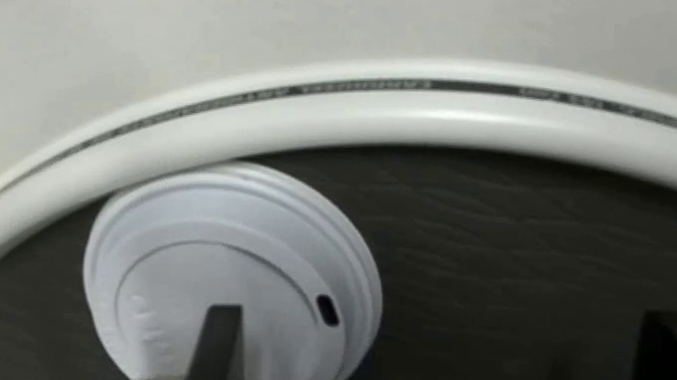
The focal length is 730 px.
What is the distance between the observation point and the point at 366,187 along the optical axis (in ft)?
0.69

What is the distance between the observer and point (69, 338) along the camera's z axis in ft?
0.81

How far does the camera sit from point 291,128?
0.20m

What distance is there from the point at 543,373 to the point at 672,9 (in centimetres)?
10.7

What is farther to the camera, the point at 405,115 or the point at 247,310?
the point at 247,310

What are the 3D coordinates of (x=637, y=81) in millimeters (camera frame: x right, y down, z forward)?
(80, -29, 205)

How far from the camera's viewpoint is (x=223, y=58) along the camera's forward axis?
217mm

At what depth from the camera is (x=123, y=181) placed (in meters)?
0.22

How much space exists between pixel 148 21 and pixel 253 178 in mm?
55

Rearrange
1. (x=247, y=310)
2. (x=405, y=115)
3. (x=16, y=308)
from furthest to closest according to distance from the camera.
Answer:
(x=16, y=308) → (x=247, y=310) → (x=405, y=115)

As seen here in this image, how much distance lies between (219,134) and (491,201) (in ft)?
0.26

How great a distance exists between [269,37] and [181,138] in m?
0.04

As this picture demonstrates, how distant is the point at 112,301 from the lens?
0.23 meters

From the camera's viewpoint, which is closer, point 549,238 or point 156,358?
point 549,238

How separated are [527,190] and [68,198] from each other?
13.6 centimetres

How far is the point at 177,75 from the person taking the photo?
0.726 ft

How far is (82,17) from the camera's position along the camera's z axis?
0.22 m

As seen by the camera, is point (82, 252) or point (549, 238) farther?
point (82, 252)

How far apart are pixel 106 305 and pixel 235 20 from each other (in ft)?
0.32

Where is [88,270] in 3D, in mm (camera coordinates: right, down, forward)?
(-80, 26, 228)

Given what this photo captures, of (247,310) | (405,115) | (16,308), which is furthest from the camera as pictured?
(16,308)

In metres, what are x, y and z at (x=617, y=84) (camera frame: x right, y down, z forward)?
(0.074, -0.028, 0.204)

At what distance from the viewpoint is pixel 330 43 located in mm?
211
